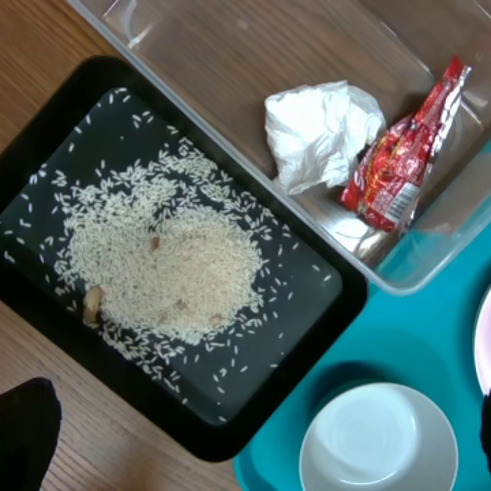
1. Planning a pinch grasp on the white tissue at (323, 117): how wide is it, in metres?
0.085 metres
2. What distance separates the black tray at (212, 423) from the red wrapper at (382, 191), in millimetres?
232 millimetres
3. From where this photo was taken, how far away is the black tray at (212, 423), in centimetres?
36.5 centimetres
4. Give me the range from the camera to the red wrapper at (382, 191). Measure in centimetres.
32.8 centimetres
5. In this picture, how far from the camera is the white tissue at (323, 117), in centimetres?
31.0 centimetres
